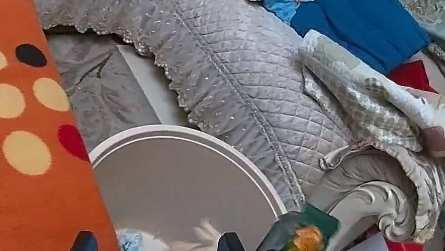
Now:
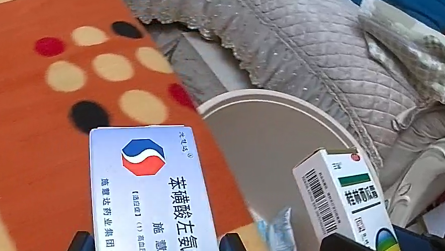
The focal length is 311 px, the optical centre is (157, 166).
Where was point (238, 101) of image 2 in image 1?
[144, 137]
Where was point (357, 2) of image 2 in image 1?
[301, 35]
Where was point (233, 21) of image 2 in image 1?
[169, 39]
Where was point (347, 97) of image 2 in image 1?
[274, 131]
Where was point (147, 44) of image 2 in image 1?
[47, 74]
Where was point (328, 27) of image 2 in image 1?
[265, 57]
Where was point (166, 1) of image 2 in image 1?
[105, 12]
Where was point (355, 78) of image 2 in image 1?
[286, 113]
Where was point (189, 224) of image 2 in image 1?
out of view
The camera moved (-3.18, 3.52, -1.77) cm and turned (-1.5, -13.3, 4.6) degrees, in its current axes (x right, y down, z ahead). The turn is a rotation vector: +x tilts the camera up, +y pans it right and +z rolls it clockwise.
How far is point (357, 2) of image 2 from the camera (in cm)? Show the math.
Same point in image 1: (301, 35)
Lens distortion: too large to triangulate
Depth ≈ 74.8 cm
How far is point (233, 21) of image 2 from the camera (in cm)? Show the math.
Same point in image 1: (169, 39)
Lens distortion: too large to triangulate
Depth ≈ 95.1 cm
